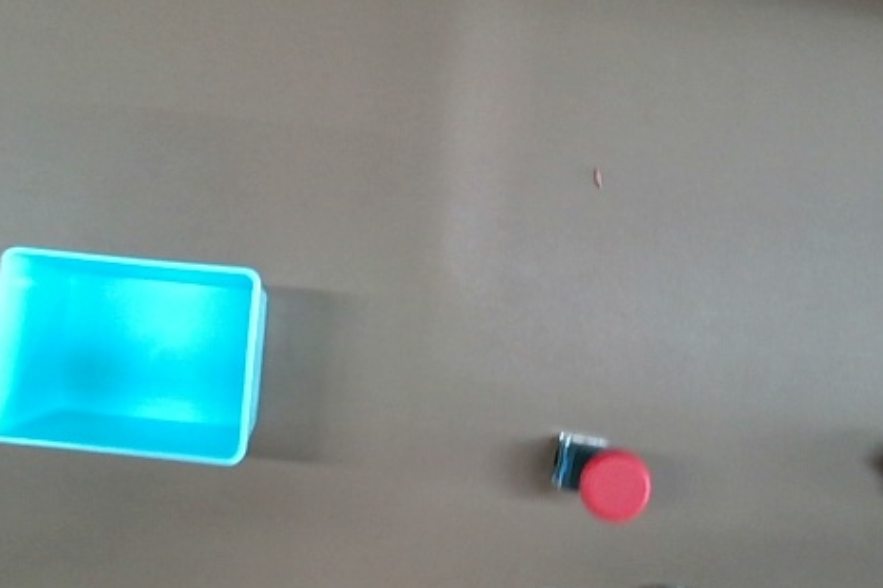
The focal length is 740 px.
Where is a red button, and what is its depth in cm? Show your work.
Location: (615, 486)
Edge pixels: (580, 478), (649, 492)
Size in pixels = √((649 - 580)² + (492 - 478)²) = 70 px
Actual size ≈ 3.9 cm
Depth = focal length × actual size / size in pixels = 740 × 3.9 / 70 = 41.2 cm
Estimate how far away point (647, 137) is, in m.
0.471
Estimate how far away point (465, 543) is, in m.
0.484
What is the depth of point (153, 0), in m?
0.471
